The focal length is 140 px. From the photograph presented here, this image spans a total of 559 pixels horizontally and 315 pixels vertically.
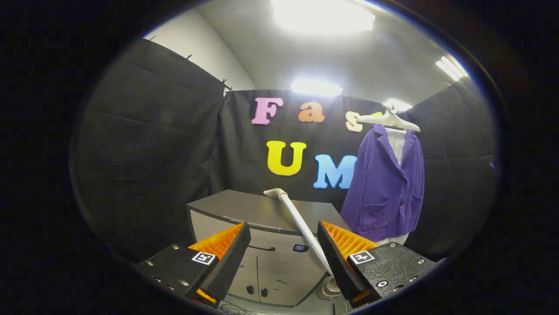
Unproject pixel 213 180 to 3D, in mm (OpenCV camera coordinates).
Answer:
(-580, 168, 1087)

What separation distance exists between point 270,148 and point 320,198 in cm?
60.9

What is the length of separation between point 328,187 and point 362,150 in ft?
1.946

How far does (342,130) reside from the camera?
1105 mm

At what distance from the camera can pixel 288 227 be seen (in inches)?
14.43

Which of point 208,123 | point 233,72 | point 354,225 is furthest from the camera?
point 233,72

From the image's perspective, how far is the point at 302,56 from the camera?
5.222 ft

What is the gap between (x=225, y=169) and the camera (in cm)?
110.0

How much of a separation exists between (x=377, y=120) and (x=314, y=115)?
2.231ft

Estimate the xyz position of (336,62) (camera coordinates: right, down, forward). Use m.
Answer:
(0.829, -1.821, 1.588)

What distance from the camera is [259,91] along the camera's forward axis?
1.193 m

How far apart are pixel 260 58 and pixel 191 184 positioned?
2278 millimetres

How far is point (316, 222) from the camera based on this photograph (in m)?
0.400

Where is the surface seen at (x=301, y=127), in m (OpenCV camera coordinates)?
(0.155, -0.345, 1.152)

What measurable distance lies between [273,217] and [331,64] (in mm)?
2509

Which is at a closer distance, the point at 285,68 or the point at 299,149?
the point at 299,149

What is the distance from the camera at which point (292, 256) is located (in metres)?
0.348

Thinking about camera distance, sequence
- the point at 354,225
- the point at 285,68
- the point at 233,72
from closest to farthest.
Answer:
the point at 354,225 < the point at 233,72 < the point at 285,68

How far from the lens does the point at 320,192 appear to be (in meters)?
1.078

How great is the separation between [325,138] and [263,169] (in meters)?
0.567

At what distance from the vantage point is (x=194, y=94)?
32.38 inches

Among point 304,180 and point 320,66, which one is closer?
point 304,180
